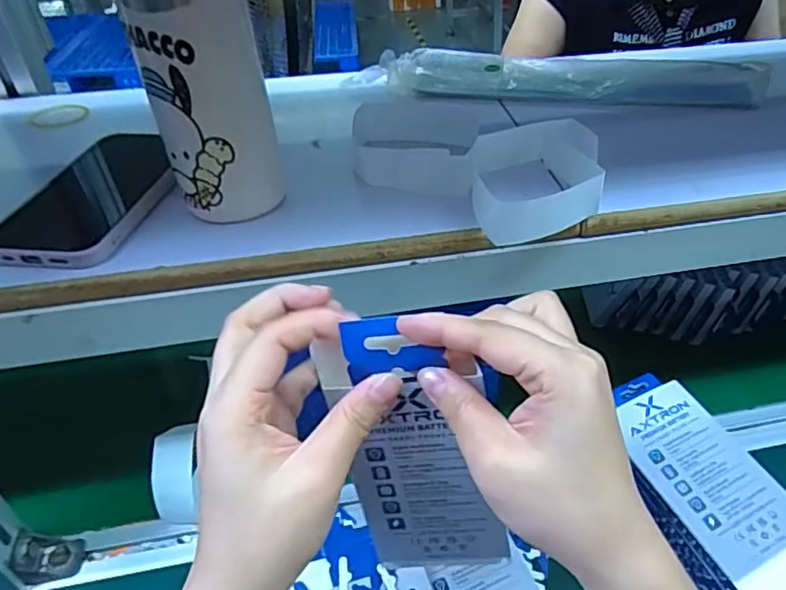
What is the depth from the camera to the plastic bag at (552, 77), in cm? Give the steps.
Opposite edges: (385, 72), (769, 85)
True span across the line of sight ≈ 34.9 cm
Span in the image = √((769 - 385)² + (85 - 72)²) = 384 px
Focal length ≈ 600 px
Distance from the camera = focal length · true span / span in the image = 600 · 34.9 / 384 = 54.5 cm
